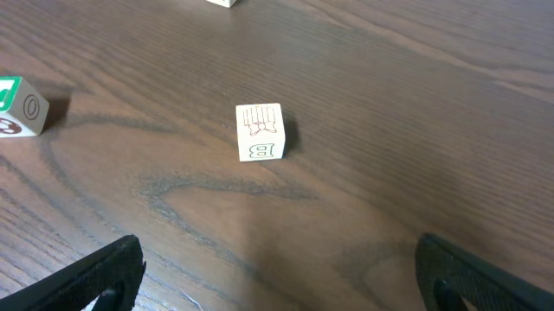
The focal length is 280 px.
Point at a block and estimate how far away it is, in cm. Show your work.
Position in the image: (23, 106)
Opposite edges: (24, 80), (24, 136)
Span in pixels = 136 − 80 = 56 px
Real span ≈ 3.8 cm
Distance = focal length × real span ÷ span in pixels = 280 × 3.8 ÷ 56 = 19.0 cm
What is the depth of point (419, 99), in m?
0.24
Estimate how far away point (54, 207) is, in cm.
17.9
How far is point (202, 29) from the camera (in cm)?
26.3
